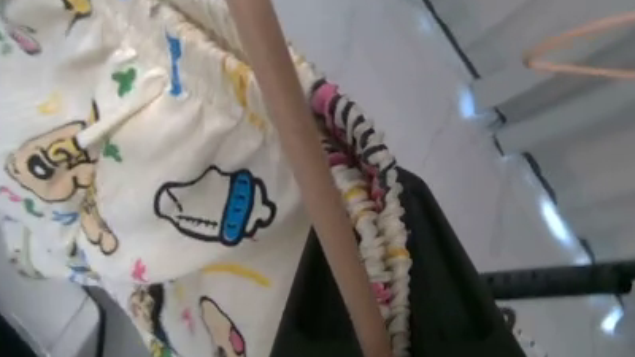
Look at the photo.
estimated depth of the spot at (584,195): 1.36 metres
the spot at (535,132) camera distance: 1.32 metres
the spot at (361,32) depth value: 1.33 metres
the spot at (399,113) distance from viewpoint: 1.32 metres
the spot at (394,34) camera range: 1.37 metres
